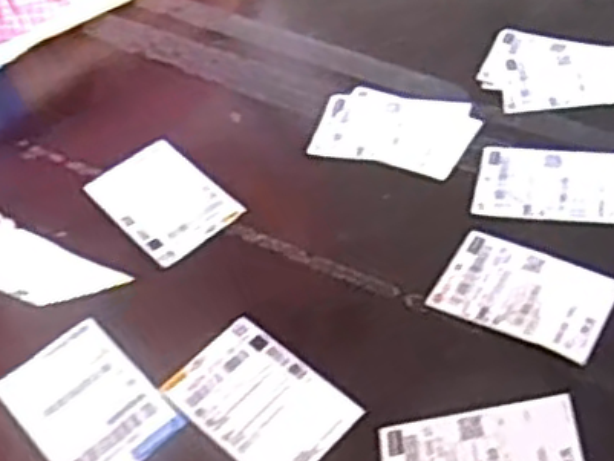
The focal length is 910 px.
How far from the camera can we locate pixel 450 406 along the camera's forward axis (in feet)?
2.195

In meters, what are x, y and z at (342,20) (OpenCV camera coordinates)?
(0.041, -0.234, 1.023)

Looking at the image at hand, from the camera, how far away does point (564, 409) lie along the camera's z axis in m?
0.646

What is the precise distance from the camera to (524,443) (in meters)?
0.640

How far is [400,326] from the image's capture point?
2.359 ft

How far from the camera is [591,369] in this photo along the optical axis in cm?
67.2

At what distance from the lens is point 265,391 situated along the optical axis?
714 millimetres

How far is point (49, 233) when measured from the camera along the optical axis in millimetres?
855

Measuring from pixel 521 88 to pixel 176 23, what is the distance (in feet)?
1.293

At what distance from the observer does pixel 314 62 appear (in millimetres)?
953

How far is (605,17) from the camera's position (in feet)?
3.138

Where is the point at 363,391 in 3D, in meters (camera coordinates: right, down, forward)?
(0.046, 0.117, 0.692)

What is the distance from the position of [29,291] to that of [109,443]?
0.416 feet

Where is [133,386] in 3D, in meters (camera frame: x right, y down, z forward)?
(-0.117, 0.112, 0.739)
